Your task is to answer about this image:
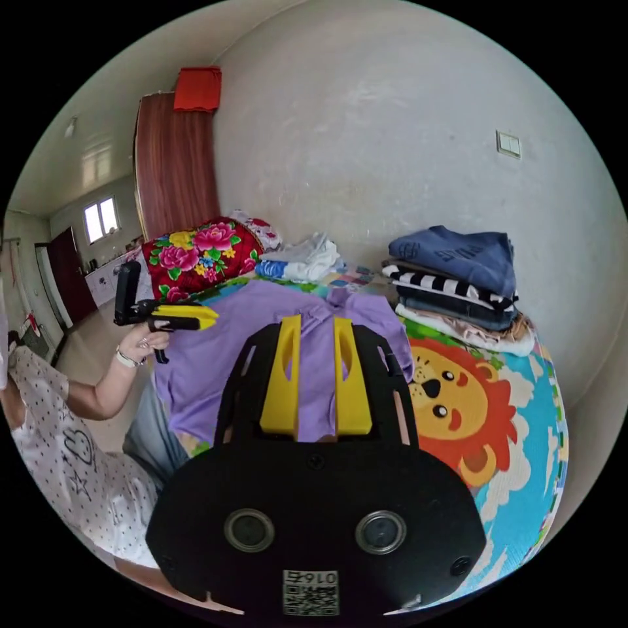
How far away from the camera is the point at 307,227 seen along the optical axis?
3.718 ft

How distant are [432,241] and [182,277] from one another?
46.04 inches

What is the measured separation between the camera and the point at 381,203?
0.796 m

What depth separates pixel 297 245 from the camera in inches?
41.81

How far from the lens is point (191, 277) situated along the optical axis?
33.76 inches

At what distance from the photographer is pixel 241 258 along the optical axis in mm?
1063

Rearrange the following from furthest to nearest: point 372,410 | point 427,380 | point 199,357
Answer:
point 199,357
point 427,380
point 372,410

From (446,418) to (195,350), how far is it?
70.6 cm

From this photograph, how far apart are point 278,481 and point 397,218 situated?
1022 millimetres

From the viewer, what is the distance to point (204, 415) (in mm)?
337

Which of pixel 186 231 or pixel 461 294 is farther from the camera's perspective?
pixel 186 231

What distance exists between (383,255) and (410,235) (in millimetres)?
348

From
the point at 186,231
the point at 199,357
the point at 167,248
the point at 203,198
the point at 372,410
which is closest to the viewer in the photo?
the point at 372,410

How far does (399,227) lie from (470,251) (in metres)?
0.430

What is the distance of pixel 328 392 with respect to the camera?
0.377 m

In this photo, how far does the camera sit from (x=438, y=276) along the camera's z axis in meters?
0.492

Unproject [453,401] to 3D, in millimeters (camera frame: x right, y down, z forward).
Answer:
(310, 186, 323)

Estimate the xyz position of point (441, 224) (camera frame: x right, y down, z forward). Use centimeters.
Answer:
(58.3, -44.2, 67.5)

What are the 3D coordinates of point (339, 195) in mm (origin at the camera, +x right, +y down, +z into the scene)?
(133, -692, 899)

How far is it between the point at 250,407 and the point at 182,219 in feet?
6.354

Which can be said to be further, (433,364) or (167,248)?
(167,248)

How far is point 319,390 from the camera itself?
0.384 metres

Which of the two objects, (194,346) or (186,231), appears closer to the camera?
(194,346)
